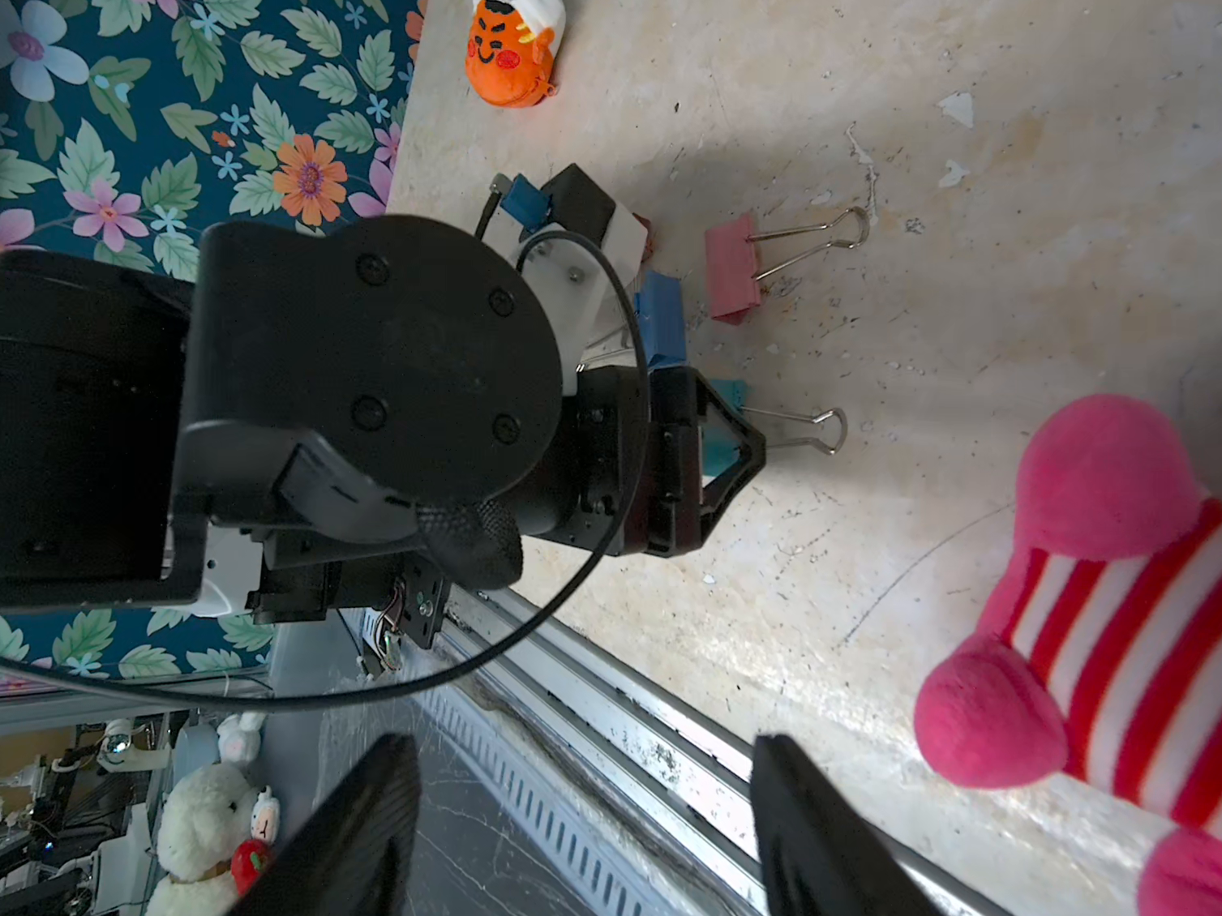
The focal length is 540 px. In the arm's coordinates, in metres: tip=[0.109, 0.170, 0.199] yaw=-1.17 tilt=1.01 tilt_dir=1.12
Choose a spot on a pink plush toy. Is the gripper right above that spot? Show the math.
Pink plush toy: pixel (1136, 674)
Where the gripper would land: (915, 664)
Error right in the image ≈ 0.068 m
Error up in the image ≈ 0.009 m
Image right, in the arm's axes = (cos(yaw), sin(yaw)) = (cos(-1.17), sin(-1.17)) = (0.390, -0.921)
Image up, in the arm's axes = (-sin(yaw), cos(yaw)) = (0.921, 0.390)
Move = error right * image right + error up * image up = 0.068 * (0.390, -0.921) + 0.009 * (0.921, 0.390) = (0.035, -0.059) m
Goal = tip + move = (0.109, 0.170) + (0.035, -0.059) = (0.144, 0.111) m
Distance to move = sqrt(0.035^2 + (-0.059)^2) = 0.069 m
Lined up (within 0.02 m)? 0.069 >= 0.02, so no
